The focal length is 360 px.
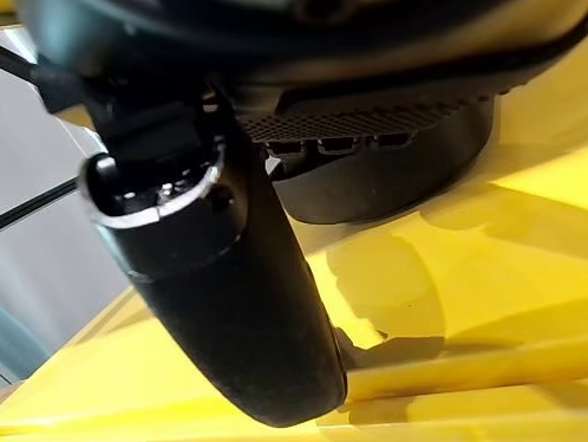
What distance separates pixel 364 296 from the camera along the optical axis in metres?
0.147

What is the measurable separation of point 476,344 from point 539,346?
0.015 m

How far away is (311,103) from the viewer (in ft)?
0.206

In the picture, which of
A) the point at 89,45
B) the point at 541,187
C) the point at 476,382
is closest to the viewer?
the point at 89,45

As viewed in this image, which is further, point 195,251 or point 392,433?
point 392,433

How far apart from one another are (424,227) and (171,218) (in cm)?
13.1

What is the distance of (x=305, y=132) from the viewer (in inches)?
2.86

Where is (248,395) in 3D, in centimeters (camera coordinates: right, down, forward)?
(-1.1, 4.1, 8.3)

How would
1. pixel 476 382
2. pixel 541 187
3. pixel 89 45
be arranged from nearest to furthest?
pixel 89 45
pixel 476 382
pixel 541 187

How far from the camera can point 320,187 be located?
19.0cm

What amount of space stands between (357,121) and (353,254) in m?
0.116

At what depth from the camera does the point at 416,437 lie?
9.6cm

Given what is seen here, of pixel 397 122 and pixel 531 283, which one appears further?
pixel 531 283

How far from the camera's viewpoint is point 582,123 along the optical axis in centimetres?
16.0

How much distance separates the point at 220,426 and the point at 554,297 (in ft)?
0.430

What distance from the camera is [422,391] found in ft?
0.341

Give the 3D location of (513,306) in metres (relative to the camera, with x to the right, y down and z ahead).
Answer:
(0.064, 0.025, 0.103)

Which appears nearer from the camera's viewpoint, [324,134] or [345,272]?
[324,134]

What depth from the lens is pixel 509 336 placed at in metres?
0.096

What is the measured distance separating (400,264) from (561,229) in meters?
0.056

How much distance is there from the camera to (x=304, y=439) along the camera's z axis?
0.388ft

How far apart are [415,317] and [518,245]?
44mm

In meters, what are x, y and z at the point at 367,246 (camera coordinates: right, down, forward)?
(0.037, 0.013, 0.177)
